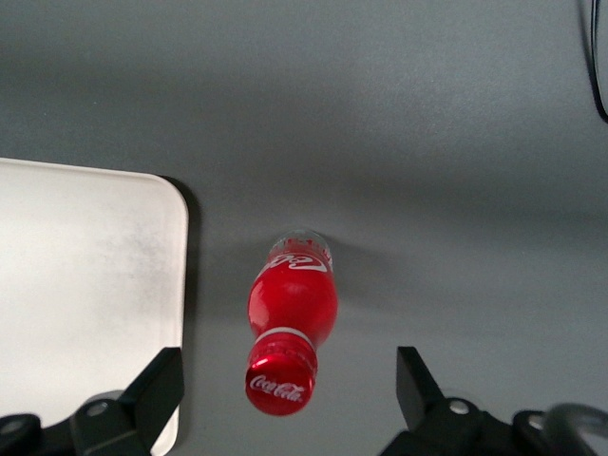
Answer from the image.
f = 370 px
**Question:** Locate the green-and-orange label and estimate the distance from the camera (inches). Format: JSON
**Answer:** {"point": null, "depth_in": null}

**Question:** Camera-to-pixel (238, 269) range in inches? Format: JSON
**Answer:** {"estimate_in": 12.3}

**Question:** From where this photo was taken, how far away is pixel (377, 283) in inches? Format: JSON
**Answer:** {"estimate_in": 12.4}

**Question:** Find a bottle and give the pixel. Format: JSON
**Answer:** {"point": [292, 302]}

